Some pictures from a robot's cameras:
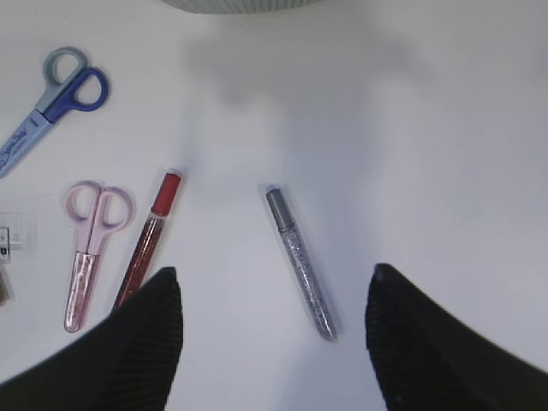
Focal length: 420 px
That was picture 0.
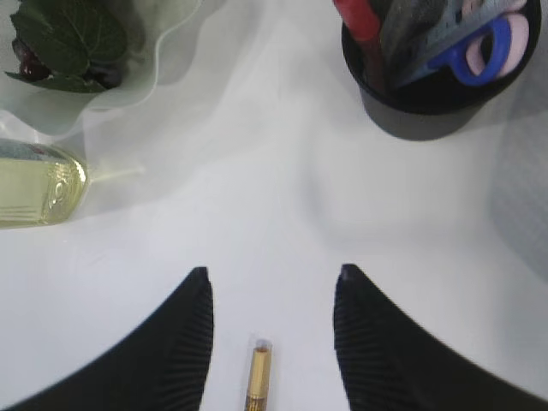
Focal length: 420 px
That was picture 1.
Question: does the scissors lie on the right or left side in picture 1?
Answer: Right

